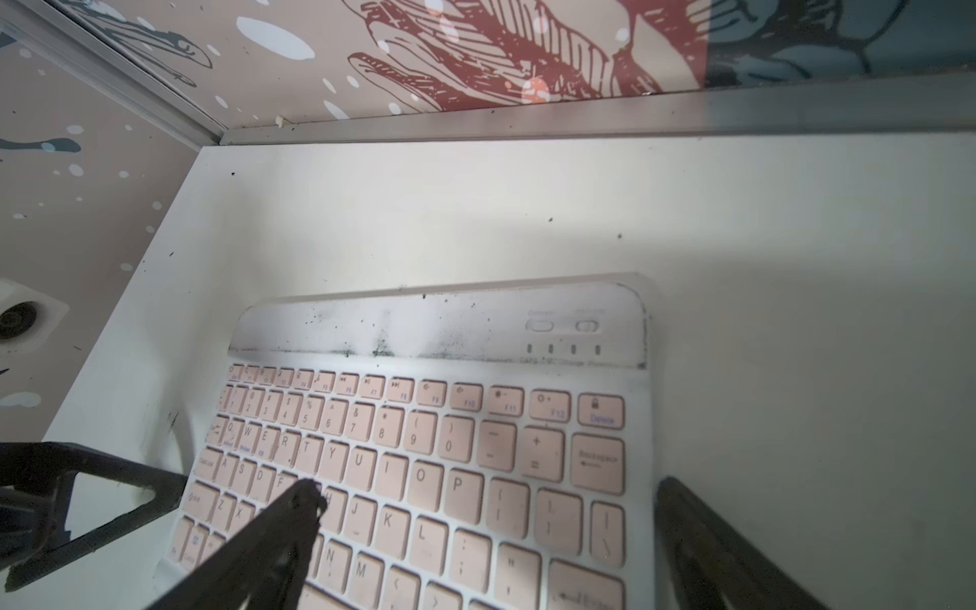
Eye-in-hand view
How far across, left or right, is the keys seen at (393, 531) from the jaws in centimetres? 3.5 centimeters left to line up with the keys seen at (393, 531).
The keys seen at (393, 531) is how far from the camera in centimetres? It's roughly 12.6 centimeters from the lens.
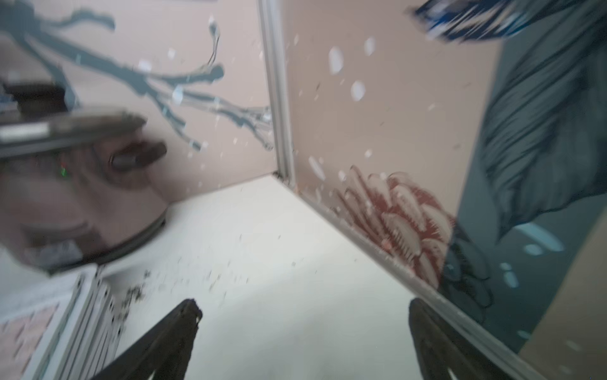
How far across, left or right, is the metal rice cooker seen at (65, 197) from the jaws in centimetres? 27.9 centimeters left to line up with the metal rice cooker seen at (65, 197).
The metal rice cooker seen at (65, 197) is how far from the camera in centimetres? It's roughly 24.9 centimeters from the lens.
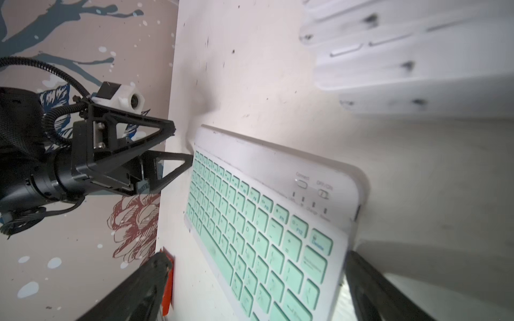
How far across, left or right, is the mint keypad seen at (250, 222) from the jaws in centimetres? 0.5 centimeters left to line up with the mint keypad seen at (250, 222).
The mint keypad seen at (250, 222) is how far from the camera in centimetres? It's roughly 15.8 centimeters from the lens.
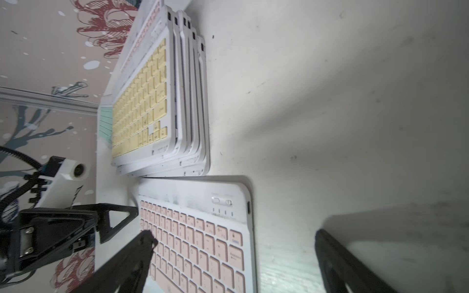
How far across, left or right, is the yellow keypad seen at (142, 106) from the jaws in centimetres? 11.9 centimeters left to line up with the yellow keypad seen at (142, 106).
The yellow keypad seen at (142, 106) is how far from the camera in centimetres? It's roughly 21.1 centimeters from the lens.
